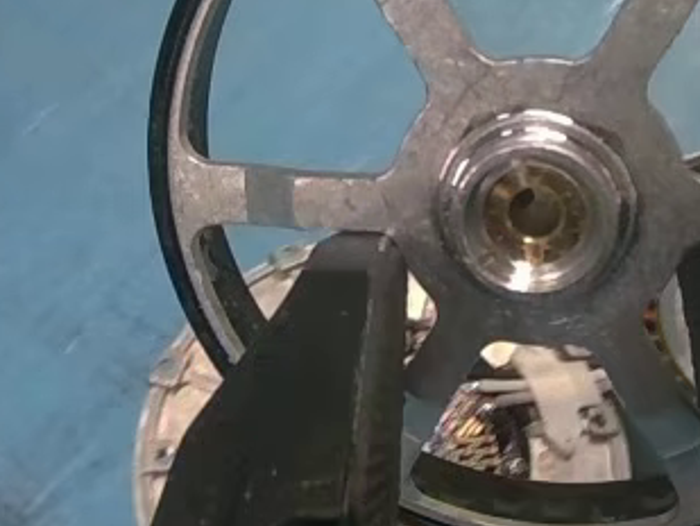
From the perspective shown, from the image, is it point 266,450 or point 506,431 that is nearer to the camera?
point 266,450

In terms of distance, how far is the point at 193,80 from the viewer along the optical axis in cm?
9.6

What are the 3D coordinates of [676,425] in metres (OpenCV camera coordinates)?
(0.034, 0.017, 0.091)

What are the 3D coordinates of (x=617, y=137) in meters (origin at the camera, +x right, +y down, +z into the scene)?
(0.027, -0.012, 0.086)

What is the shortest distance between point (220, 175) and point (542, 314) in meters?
0.04

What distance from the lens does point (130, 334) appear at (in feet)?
0.83

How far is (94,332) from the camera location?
0.26m

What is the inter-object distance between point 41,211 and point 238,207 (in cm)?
21.4

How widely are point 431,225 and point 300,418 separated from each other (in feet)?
0.10

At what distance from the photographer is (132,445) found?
0.23 m

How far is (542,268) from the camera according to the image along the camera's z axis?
91mm

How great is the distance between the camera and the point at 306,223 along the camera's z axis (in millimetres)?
93

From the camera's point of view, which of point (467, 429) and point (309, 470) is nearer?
point (309, 470)

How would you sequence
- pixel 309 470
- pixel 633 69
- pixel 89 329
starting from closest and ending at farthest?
1. pixel 309 470
2. pixel 633 69
3. pixel 89 329

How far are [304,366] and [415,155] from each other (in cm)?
2.8

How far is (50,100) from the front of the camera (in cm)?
32.2

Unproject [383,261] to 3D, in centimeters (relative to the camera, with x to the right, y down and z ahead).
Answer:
(0.3, 0.0, 8.4)

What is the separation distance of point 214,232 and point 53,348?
0.17 meters

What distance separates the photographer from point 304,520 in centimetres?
6.0

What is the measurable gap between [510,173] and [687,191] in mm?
18

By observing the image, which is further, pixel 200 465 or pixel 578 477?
pixel 578 477

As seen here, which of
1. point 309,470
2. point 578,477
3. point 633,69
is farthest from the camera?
point 578,477

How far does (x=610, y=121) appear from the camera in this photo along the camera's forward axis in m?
0.09
